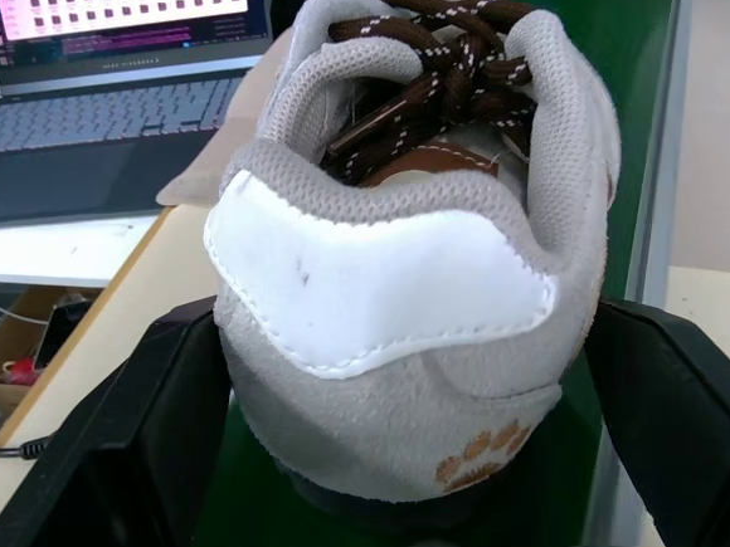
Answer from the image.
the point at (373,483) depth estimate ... 0.080 metres.
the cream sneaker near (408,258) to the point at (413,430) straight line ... 0.029 metres.
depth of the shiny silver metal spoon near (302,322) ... Not in the image.
